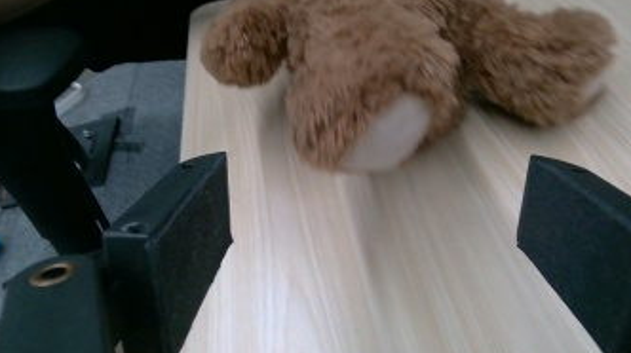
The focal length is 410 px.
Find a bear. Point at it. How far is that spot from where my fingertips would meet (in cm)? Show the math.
Where the fingertips would meet: at (367, 170), depth ≈ 11.2 cm
Bear: at (388, 23), depth ≈ 20.5 cm
Forward = object depth - fingertip depth = 20.5 - 11.2 = 9.3 cm
Right of the fingertips ≈ 1.8 cm
Down from the fingertips ≈ -6.7 cm
Distance = √(forward² + right² + down²) = √(9.3² + 1.8² + (-6.7)²) = 11.6 cm
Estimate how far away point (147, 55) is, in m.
1.307
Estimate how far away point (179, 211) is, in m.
0.074
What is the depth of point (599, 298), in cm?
7.2
